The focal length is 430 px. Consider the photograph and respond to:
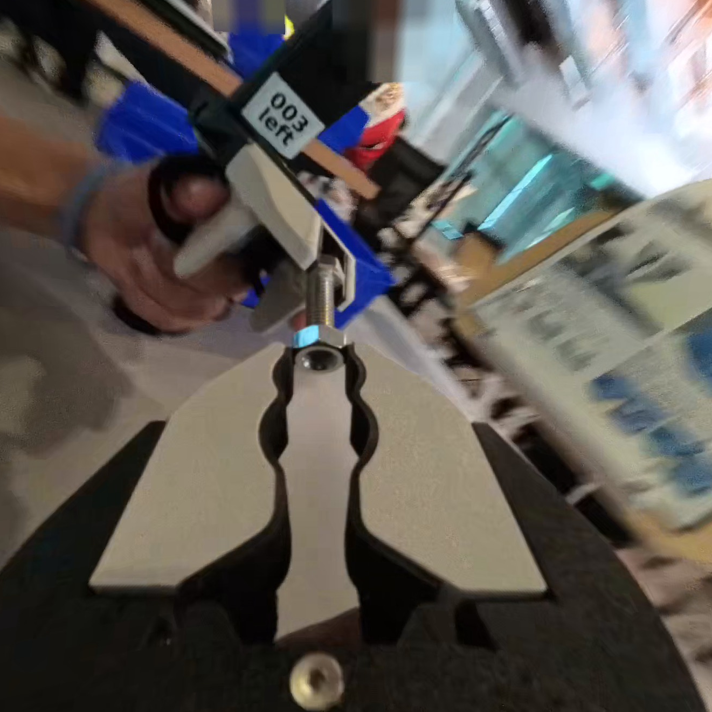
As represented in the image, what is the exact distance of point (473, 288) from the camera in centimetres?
52.8

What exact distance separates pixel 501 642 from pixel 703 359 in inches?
18.91

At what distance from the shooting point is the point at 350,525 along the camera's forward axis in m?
0.07

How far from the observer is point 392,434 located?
9.1 cm

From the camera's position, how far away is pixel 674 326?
17.77 inches

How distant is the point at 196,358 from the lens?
327 millimetres

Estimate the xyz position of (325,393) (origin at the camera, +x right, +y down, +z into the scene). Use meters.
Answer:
(-0.032, 0.039, 0.429)

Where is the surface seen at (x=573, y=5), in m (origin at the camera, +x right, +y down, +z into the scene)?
(1.771, -2.880, 3.952)

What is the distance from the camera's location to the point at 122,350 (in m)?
0.28

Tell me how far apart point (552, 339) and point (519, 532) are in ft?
1.44

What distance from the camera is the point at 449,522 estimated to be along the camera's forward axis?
7.2 centimetres

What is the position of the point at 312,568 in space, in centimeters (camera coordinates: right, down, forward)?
(-2.6, 12.7, 24.8)

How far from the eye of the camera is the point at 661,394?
1.386 feet

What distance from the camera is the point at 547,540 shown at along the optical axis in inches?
2.79
